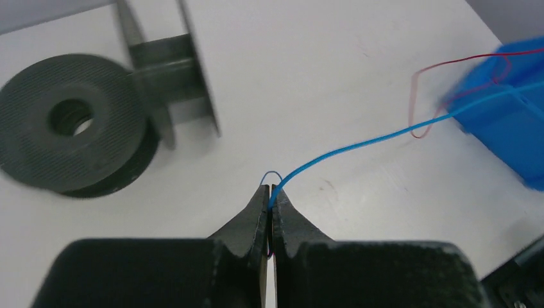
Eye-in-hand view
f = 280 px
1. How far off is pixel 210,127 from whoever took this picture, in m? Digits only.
0.449
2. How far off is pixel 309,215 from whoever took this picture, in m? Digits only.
0.422
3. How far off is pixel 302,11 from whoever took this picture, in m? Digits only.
0.542
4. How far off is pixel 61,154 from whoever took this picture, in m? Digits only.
0.347
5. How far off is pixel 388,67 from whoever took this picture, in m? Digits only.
0.521
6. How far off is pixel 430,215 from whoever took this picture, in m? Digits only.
0.441
